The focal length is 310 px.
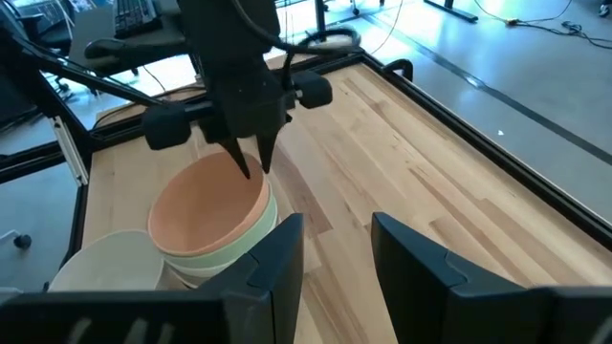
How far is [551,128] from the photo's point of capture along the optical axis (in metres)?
1.869

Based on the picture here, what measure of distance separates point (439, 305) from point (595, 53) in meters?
3.296

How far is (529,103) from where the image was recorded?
2049 millimetres

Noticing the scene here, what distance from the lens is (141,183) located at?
2.067 ft

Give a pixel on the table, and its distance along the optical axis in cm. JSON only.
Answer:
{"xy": [402, 152], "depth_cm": 61.1}

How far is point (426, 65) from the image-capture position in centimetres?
253.1

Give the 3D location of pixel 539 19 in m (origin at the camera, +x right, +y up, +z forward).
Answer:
(2.075, 1.394, 2.804)

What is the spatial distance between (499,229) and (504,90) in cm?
212.6

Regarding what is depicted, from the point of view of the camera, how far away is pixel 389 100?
733 millimetres

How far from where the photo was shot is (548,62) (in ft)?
7.751

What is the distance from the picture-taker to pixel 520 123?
6.318 feet

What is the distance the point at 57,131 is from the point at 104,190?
16.9 cm

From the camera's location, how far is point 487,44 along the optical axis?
264.7cm

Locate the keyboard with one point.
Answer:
[134,11]

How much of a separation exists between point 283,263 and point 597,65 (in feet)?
10.307

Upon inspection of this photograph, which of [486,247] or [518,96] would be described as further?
[518,96]

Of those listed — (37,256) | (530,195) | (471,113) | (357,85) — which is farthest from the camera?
(471,113)

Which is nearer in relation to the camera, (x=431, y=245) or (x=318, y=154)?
(x=431, y=245)

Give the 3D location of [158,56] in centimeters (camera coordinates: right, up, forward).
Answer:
(-49.9, 37.5, 100.0)
